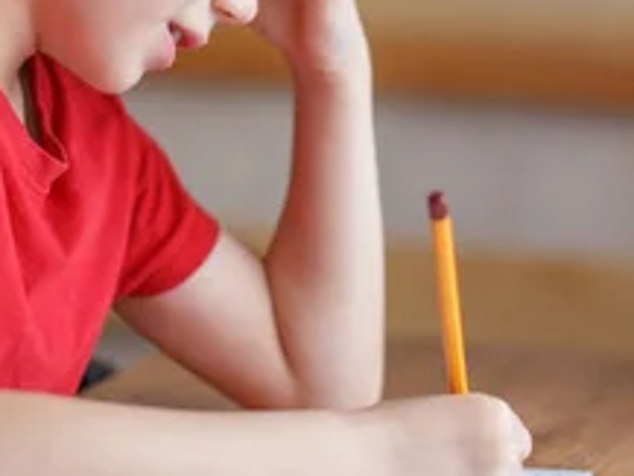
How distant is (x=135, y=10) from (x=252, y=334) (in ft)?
1.04

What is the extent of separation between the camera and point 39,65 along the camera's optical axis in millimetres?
1181

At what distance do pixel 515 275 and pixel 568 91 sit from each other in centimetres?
18

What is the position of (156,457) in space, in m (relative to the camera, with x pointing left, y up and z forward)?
(0.06, -0.09, 0.83)

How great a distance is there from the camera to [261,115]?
6.79 ft

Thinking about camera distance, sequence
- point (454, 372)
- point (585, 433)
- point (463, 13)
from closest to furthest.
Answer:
1. point (454, 372)
2. point (585, 433)
3. point (463, 13)

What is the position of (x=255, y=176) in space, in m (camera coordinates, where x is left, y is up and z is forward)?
(0.06, 0.06, 2.07)

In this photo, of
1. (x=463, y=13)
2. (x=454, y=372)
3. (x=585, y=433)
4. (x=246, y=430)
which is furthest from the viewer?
(x=463, y=13)

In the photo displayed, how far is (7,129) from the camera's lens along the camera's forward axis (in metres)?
1.07

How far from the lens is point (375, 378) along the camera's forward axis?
1306 millimetres

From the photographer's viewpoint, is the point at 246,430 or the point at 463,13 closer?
the point at 246,430

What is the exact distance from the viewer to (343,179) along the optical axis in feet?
4.19

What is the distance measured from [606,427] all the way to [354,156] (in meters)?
0.23

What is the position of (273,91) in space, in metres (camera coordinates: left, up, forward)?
(0.04, 0.15, 2.06)

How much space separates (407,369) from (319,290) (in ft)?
0.83

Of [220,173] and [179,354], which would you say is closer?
[179,354]

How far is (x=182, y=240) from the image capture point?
1.26 meters

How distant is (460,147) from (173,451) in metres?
1.21

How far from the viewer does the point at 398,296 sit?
6.70 feet

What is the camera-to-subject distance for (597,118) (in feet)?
6.52

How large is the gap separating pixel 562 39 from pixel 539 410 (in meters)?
0.71

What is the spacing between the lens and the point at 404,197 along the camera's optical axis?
2.03m
